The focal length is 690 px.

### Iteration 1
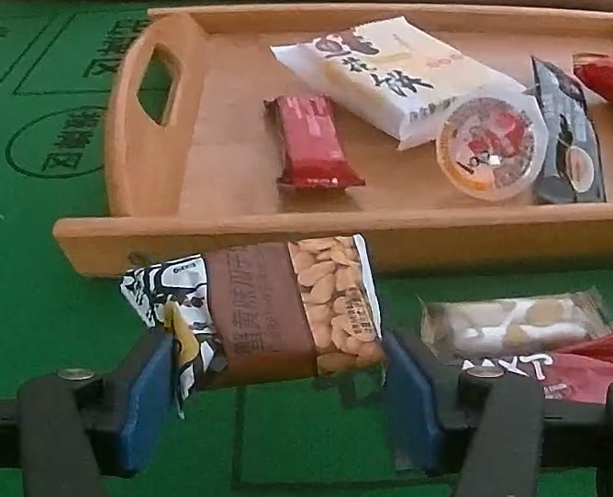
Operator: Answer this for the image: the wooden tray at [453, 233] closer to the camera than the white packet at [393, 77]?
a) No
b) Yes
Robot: b)
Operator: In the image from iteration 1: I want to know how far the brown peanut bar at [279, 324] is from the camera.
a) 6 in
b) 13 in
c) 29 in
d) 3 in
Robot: a)

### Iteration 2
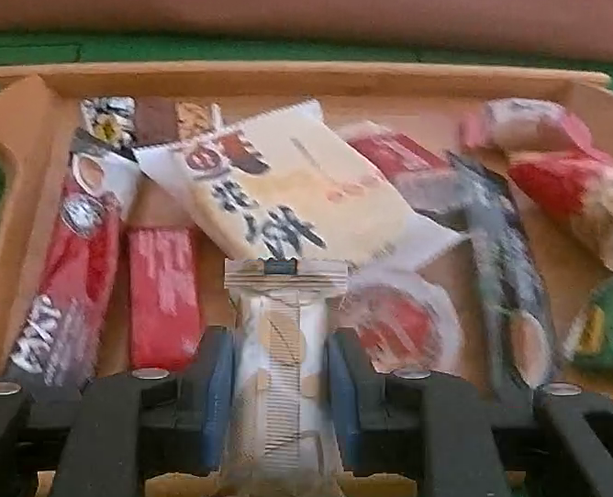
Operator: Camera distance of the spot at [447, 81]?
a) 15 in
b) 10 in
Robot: a)
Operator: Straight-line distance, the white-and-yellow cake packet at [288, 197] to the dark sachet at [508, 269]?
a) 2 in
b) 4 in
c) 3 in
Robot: b)

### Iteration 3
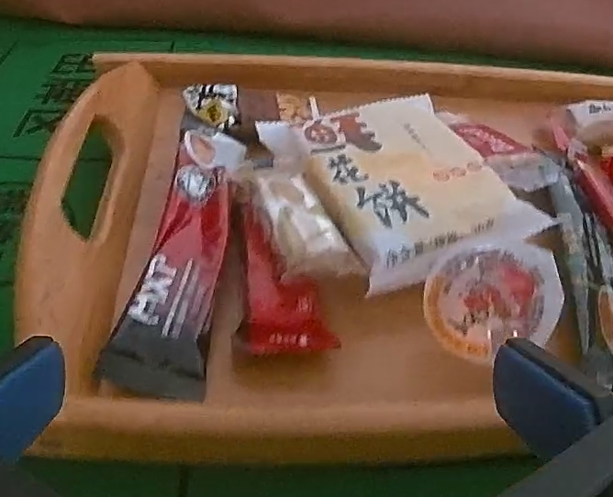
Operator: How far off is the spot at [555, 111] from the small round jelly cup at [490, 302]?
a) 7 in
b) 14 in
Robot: a)
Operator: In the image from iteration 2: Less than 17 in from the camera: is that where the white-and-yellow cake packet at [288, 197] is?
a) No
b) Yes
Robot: b)
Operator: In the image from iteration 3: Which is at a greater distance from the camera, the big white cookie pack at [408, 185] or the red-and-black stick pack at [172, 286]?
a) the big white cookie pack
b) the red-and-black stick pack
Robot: a)
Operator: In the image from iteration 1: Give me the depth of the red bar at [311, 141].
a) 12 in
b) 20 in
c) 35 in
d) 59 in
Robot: a)
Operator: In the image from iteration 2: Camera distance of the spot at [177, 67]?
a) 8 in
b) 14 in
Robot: b)
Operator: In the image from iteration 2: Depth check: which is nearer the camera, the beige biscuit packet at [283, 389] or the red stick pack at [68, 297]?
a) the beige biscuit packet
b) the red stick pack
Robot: a)
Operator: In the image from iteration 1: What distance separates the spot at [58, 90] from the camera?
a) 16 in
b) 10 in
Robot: a)
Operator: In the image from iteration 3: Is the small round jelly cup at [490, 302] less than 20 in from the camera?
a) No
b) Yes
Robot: b)
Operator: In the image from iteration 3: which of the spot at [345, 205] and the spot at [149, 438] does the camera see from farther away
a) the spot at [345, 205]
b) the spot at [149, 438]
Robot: a)
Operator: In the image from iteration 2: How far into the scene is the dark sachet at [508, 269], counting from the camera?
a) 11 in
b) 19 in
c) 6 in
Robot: a)
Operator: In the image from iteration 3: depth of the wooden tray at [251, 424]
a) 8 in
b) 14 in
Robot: a)
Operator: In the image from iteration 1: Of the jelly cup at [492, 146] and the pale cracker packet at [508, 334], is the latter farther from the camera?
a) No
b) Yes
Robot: a)
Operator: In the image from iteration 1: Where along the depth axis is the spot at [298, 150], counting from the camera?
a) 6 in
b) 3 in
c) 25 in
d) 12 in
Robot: d)
